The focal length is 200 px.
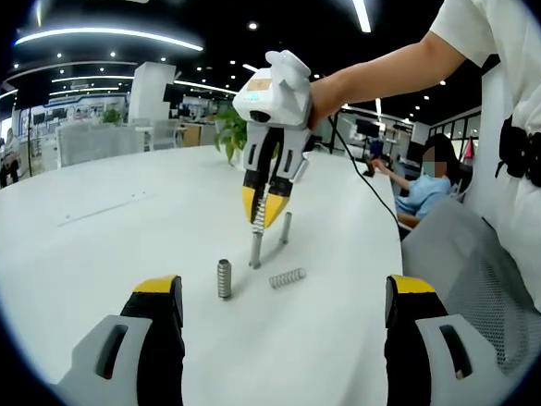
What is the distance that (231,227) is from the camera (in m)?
0.377

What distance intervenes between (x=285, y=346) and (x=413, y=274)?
286 mm

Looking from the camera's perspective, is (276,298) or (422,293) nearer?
(422,293)

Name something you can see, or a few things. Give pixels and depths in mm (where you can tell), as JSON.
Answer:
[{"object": "potted plant", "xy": [227, 136], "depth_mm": 758}, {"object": "seated person", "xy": [420, 198], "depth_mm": 872}, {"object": "mesh chair", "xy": [475, 275]}]

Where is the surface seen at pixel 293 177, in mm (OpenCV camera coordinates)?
(27, -30, 226)

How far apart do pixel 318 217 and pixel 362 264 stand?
18.7 centimetres

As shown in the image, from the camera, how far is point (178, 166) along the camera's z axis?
72.4cm

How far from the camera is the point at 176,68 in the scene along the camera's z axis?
4417mm

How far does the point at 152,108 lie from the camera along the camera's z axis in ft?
14.077

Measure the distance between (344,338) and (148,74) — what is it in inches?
245.41

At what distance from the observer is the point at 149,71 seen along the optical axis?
3.748 meters

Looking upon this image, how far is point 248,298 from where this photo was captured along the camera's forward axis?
225mm

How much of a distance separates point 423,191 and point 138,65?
6.843 metres

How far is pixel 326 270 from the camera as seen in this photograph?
293 millimetres

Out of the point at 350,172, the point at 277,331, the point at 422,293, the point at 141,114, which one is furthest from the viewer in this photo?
the point at 141,114

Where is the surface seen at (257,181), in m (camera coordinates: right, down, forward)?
(-0.016, -0.027, 0.248)

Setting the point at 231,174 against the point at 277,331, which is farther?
the point at 231,174

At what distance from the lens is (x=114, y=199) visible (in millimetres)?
382
